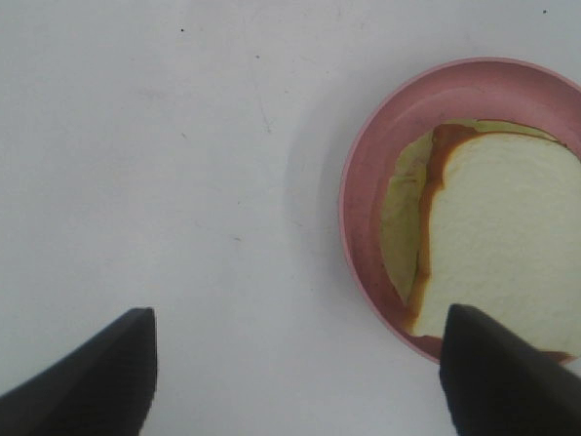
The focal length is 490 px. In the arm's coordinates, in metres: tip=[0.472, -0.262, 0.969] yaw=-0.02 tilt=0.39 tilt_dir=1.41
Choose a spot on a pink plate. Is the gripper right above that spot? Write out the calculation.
Pink plate: pixel (472, 88)
Spot straight below the gripper: (273, 266)
Gap right in the image: about 0.138 m
Gap up in the image: about 0.126 m
Image right, in the arm's axes = (cos(yaw), sin(yaw)) = (cos(-0.02), sin(-0.02)) = (1.000, -0.020)
Image up, in the arm's axes = (-sin(yaw), cos(yaw)) = (0.020, 1.000)
Move = gap right * image right + gap up * image up = 0.138 * (1.000, -0.020) + 0.126 * (0.020, 1.000) = (0.141, 0.123) m
Target = tip + move = (0.472, -0.262) + (0.141, 0.123) = (0.613, -0.139) m
Length of the move = sqrt(0.141^2 + 0.123^2) = 0.187 m
Lined up (within 0.02 m)? 0.187 >= 0.02, so no
